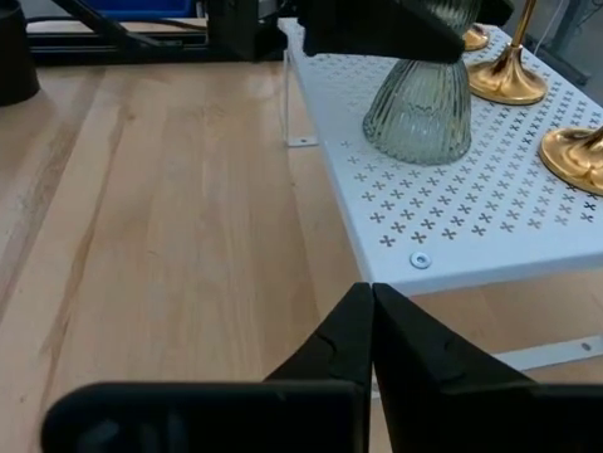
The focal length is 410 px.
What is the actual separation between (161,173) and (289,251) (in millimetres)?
176

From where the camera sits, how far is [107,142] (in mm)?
478

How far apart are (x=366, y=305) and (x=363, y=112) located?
20.7 centimetres

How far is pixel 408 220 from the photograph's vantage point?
0.199m

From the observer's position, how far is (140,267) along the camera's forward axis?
1.152 feet

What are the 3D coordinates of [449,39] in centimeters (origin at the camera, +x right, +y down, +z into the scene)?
(7.0, -8.8, 18.6)

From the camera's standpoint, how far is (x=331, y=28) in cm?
21.0

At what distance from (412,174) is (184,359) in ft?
0.665

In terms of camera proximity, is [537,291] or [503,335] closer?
[503,335]

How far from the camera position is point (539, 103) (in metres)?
0.289

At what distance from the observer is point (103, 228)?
382 mm

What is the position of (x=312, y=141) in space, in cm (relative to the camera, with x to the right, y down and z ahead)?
(1.4, -10.1, 48.5)

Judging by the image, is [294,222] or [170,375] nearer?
[170,375]

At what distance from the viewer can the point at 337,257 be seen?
1.183 feet

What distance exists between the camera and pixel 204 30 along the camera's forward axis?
2.162 ft

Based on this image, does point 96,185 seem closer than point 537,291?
No

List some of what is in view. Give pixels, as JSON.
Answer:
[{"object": "greenish glass holder", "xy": [418, 107]}]

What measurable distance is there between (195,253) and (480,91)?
266mm
